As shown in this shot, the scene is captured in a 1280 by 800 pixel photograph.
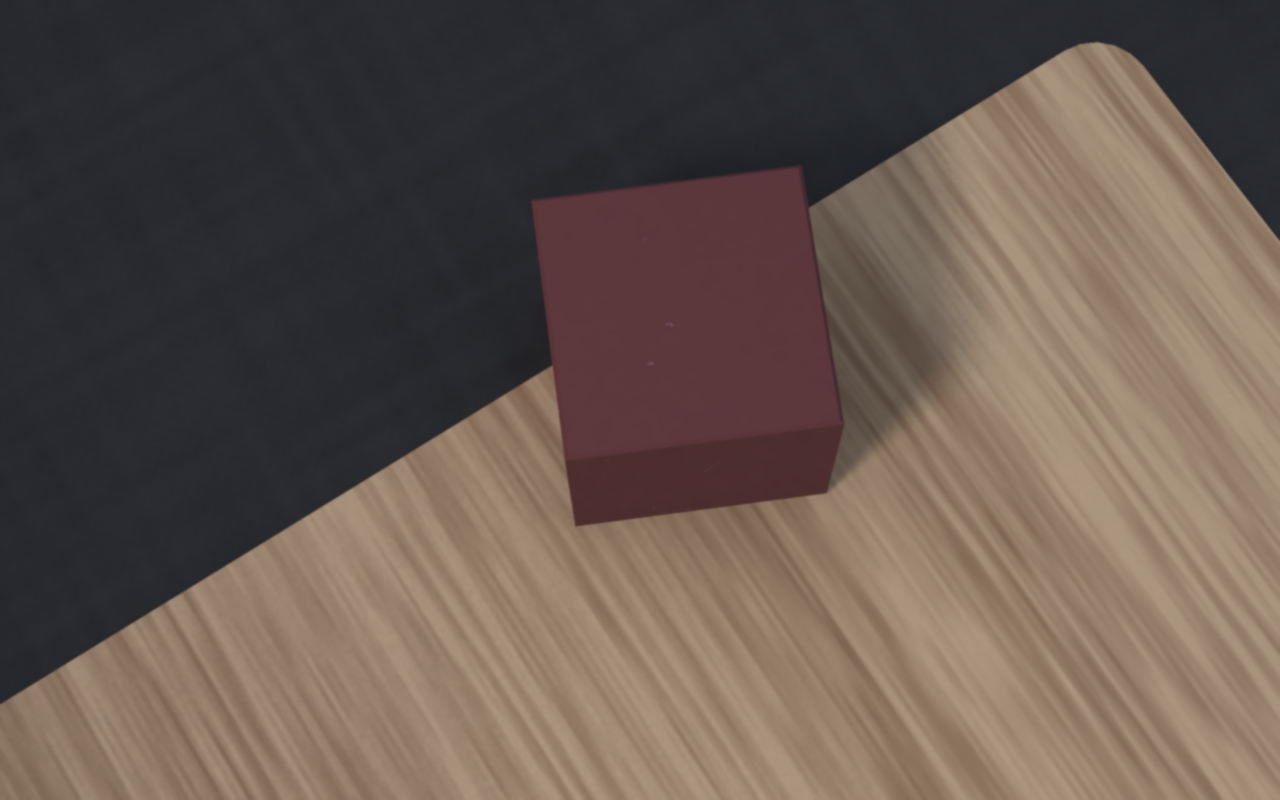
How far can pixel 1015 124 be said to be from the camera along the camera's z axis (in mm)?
396

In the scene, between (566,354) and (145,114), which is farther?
(145,114)

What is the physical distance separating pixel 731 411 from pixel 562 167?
7.4 centimetres

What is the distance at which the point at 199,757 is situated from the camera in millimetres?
366

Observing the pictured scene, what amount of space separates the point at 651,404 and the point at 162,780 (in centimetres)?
10.0

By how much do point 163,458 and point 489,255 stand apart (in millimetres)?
63

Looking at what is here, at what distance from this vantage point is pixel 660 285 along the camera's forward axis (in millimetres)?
345

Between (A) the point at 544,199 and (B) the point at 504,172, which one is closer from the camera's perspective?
(A) the point at 544,199

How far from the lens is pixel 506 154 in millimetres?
396

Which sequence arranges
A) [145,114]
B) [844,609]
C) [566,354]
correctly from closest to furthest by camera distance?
1. [566,354]
2. [844,609]
3. [145,114]

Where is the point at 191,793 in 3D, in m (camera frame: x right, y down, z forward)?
(-0.070, 0.061, 0.364)

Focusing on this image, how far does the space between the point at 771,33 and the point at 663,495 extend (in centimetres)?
8.8

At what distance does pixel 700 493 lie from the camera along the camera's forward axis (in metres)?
0.366

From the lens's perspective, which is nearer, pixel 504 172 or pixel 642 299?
pixel 642 299

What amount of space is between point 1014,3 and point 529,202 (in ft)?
0.297

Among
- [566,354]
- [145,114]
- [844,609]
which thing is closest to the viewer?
[566,354]

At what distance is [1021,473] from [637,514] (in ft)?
0.205

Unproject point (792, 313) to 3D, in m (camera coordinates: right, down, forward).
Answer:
(0.022, -0.013, 0.343)

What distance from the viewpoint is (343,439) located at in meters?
0.381

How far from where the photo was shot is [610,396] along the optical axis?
340mm

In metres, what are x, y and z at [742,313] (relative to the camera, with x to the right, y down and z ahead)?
(0.015, -0.013, 0.343)

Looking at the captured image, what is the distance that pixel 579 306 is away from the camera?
34.4 centimetres

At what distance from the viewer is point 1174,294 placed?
0.386m
